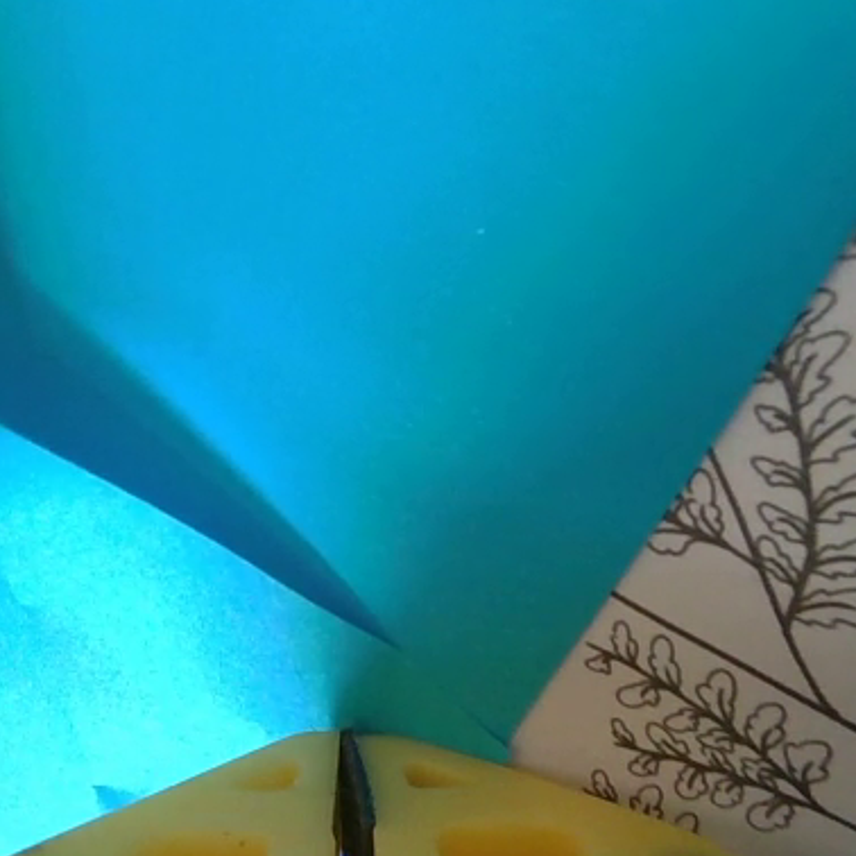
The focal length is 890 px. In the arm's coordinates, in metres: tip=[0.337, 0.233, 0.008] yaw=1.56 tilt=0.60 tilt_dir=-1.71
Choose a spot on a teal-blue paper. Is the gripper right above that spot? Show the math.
Teal-blue paper: pixel (381, 227)
Where the gripper would land: (357, 768)
Gap right in the image ≈ 0.004 m
Gap up in the image ≈ 0.057 m
Image right, in the arm's axes = (cos(yaw), sin(yaw)) = (cos(1.56), sin(1.56)) = (0.011, 1.000)
Image up, in the arm's axes = (-sin(yaw), cos(yaw)) = (-1.000, 0.011)
Move = gap right · image right + gap up · image up = 0.004 · (0.011, 1.000) + 0.057 · (-1.000, 0.011) = (-0.057, 0.005) m
New position = tip + move = (0.337, 0.233) + (-0.057, 0.005) = (0.280, 0.238) m
Distance to move = √((-0.057)² + 0.005²) = 0.057 m
Lined up (within 0.02 m)? 0.057 ≥ 0.02, so no
